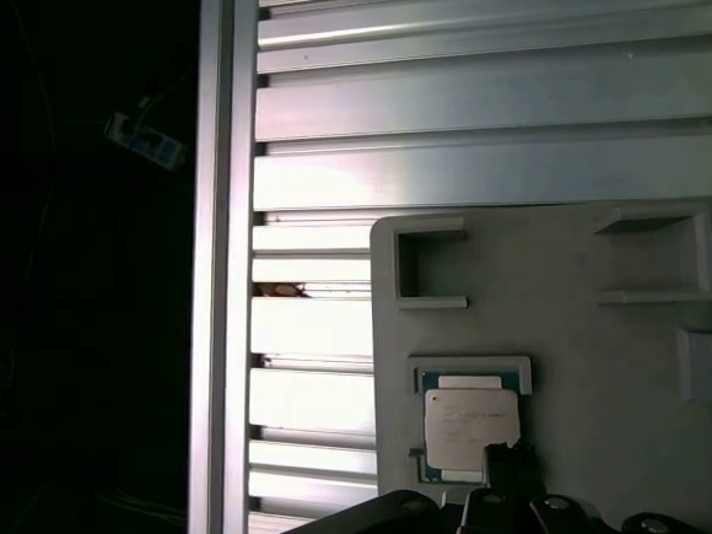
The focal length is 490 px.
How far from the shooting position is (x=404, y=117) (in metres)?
0.25

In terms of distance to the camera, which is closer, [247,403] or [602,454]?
[602,454]

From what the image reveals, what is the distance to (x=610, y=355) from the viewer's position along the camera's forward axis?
21.3cm

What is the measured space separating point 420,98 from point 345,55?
0.160ft

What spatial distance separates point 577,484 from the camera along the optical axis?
21.0cm

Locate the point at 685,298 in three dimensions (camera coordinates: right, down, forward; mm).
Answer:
(126, 12, 185)

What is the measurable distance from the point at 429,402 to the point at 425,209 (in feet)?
0.31

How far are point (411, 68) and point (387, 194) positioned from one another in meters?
0.07

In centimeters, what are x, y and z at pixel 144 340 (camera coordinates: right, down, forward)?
(-52.4, 18.2, 118.7)

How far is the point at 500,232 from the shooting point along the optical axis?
0.754ft

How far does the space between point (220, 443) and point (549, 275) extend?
190 mm

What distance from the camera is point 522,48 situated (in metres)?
0.24

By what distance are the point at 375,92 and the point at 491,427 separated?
0.18 meters

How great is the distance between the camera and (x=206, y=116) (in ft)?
0.87

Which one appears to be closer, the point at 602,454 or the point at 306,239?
the point at 602,454

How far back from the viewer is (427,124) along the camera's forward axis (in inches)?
9.88

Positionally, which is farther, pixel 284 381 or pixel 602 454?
pixel 284 381

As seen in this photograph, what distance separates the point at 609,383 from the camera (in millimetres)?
212

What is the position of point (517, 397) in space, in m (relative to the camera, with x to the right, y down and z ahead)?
(0.071, 0.057, 0.212)

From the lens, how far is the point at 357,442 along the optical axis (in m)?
0.24

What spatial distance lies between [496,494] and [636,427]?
13.4 cm
